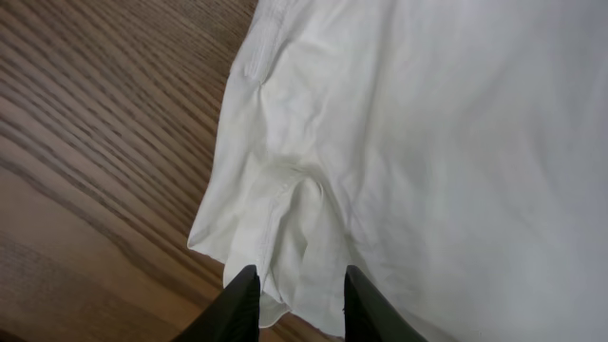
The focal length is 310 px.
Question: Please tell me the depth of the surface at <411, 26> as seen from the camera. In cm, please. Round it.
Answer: Roughly 16 cm from the viewpoint.

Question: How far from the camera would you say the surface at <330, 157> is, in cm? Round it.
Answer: Somewhere near 18 cm.

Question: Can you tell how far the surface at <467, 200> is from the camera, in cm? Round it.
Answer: 20 cm or so.

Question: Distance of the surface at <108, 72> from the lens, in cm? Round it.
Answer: I'd estimate 16 cm.

